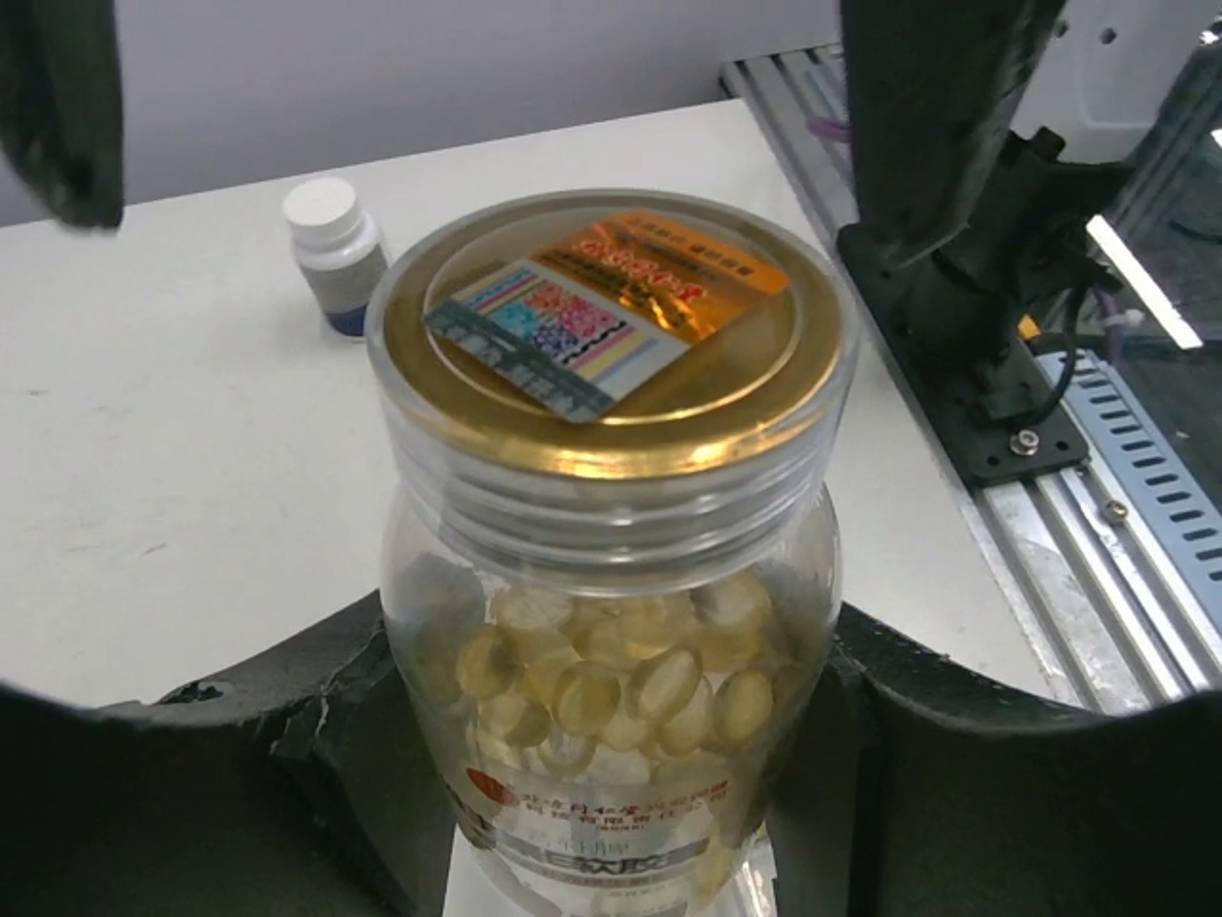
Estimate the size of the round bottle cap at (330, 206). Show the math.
True size ~ 3.9 cm
Endpoints: (288, 225), (356, 195)
Apparent size = sqrt((356 - 288)**2 + (225 - 195)**2) = 74 px
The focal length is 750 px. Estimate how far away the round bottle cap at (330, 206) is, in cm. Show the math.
Distance from the camera = focal length * true size / apparent size = 750 * 3.9 / 74 = 39.5 cm
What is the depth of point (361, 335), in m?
0.456
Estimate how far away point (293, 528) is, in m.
0.393
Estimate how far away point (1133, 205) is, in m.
0.497
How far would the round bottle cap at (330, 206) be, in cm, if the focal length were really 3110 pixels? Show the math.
Distance from the camera = focal length * true size / apparent size = 3110 * 3.9 / 74 = 163.9 cm
